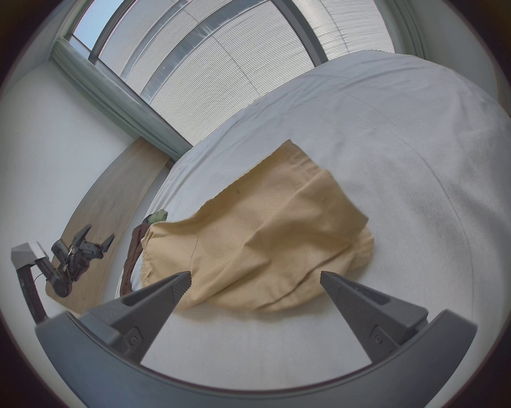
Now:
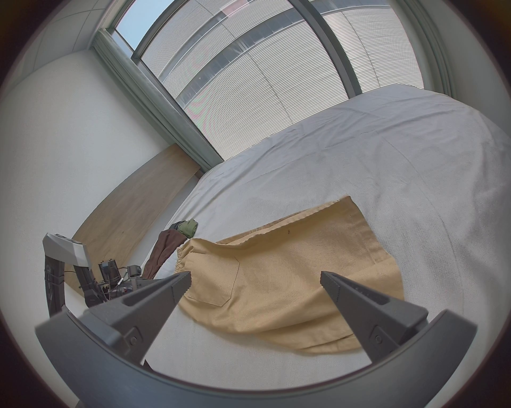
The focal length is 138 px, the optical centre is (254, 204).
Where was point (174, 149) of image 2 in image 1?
[141, 143]
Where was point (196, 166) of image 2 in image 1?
[165, 157]
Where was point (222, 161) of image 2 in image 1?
[191, 147]
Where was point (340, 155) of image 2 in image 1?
[300, 115]
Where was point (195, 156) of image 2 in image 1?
[163, 147]
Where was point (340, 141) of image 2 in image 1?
[301, 103]
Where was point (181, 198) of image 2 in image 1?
[154, 192]
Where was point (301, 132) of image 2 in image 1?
[265, 104]
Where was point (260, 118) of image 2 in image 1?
[224, 97]
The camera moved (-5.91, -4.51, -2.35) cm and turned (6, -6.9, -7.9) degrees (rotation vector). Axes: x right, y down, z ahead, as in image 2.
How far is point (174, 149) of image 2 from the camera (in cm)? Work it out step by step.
Match in image 1: (141, 143)
Lens distortion: too large to triangulate
Depth ≈ 123.8 cm
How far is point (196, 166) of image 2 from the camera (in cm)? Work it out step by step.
Match in image 1: (165, 157)
Lens distortion: too large to triangulate
Depth ≈ 137.7 cm
